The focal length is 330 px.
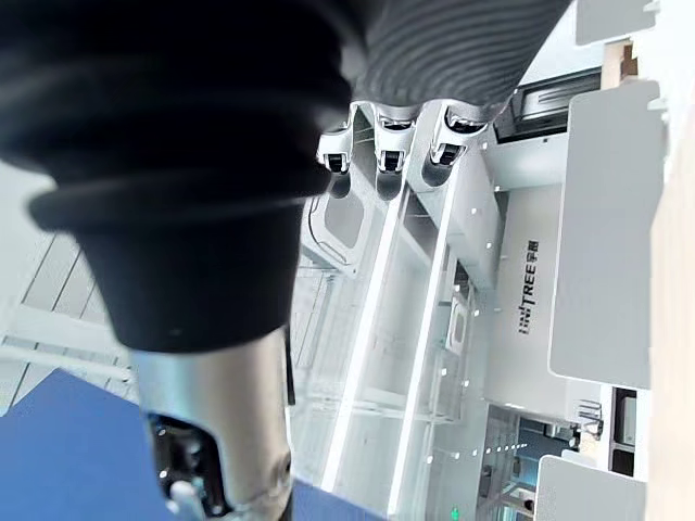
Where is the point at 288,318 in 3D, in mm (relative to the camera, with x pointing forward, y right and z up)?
(77, -12, -11)

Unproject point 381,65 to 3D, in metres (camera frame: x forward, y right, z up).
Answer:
(0.101, 0.014, 0.064)

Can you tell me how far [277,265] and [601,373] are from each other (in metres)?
1.19

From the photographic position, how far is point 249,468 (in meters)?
0.08

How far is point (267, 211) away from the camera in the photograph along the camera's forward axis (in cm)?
6.2

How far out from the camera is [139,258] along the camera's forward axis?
60 mm

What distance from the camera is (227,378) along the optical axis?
7.7 centimetres

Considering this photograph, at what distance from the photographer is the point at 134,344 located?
0.278 feet

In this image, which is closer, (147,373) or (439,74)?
(147,373)

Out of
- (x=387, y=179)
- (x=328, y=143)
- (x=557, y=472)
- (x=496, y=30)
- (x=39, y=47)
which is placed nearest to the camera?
(x=39, y=47)

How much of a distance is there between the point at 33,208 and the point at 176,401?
0.172 ft

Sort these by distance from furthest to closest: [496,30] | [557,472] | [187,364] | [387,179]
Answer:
[557,472]
[387,179]
[496,30]
[187,364]

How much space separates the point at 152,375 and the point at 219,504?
0.04 m

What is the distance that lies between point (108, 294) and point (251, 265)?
0.04 m

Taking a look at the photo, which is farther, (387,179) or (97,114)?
(387,179)

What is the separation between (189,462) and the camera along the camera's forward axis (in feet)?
0.29

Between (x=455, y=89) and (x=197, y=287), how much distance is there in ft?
0.38

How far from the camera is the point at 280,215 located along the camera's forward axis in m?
0.07

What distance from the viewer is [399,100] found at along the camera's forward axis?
0.13 metres

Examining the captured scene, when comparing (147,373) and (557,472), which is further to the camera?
(557,472)

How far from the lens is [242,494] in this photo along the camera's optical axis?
86 millimetres

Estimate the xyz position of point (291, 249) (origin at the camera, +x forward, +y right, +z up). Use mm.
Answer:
(72, -10, 5)

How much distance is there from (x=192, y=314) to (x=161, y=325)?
12 millimetres
